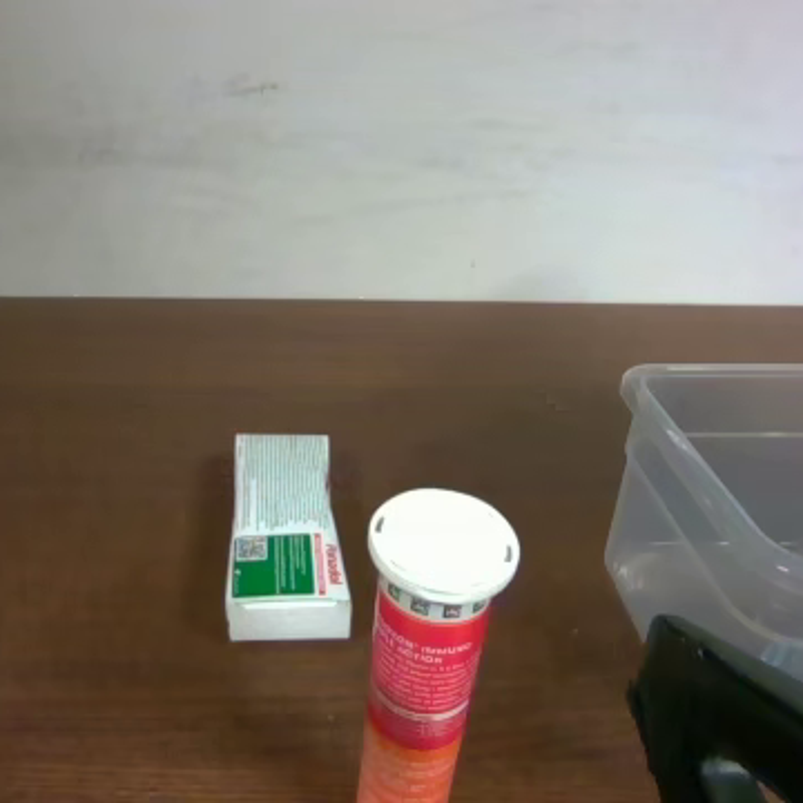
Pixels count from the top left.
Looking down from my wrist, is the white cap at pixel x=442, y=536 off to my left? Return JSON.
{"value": false}
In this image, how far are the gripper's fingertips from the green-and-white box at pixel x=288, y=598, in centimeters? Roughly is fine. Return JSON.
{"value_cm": 20}
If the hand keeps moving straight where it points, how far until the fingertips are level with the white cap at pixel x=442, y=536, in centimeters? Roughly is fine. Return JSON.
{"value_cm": 6}
